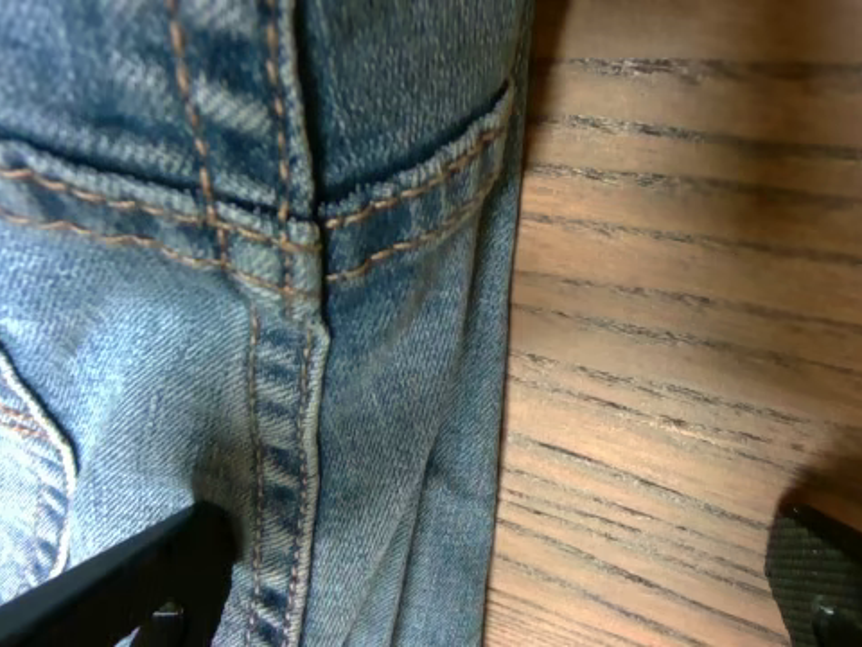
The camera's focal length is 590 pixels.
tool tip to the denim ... 0.07 m
